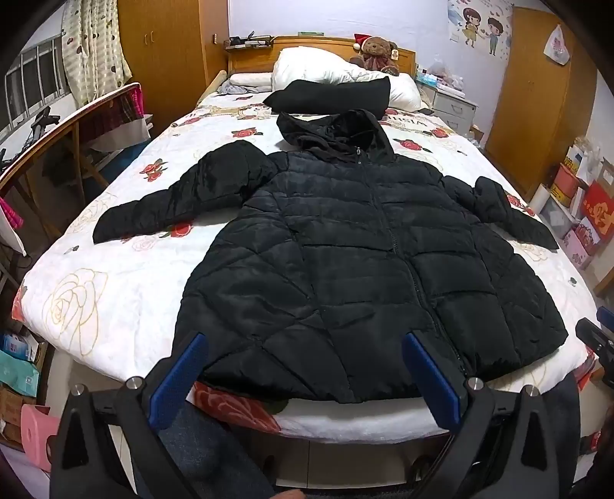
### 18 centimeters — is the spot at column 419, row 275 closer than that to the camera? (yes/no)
no

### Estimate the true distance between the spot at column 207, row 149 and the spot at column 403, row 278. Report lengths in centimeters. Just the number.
66.9

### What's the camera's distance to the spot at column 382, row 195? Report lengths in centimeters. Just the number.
36.6

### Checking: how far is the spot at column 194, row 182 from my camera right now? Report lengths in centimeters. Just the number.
33.8

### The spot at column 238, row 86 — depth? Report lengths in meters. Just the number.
1.172

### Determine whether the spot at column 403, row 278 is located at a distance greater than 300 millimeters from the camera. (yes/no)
no

